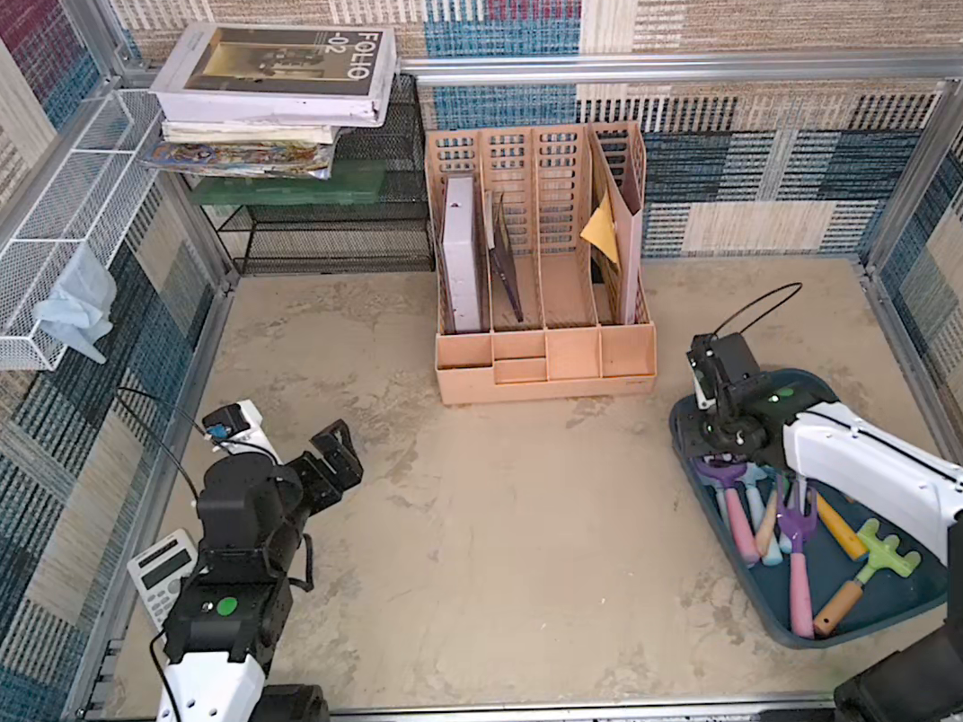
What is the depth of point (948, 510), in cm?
48.3
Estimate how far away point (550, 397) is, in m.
1.039
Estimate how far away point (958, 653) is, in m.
0.489
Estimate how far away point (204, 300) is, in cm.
123.1
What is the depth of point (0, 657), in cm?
74.0
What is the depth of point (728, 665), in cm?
81.6
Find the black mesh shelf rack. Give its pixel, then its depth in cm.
(390, 234), 122.8 cm
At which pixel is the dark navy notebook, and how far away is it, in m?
(497, 248), 1.012 m
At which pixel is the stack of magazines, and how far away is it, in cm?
(232, 150), 83.8 cm
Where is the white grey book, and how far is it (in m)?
(461, 240), 0.970 m
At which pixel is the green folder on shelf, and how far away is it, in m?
(348, 183), 1.032 m
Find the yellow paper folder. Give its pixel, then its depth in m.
(599, 233), 0.912 m
